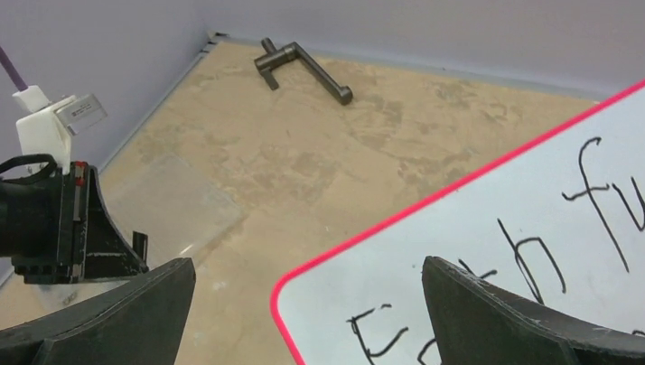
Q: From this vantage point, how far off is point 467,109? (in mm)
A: Somewhere near 604 mm.
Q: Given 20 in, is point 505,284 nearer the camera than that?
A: yes
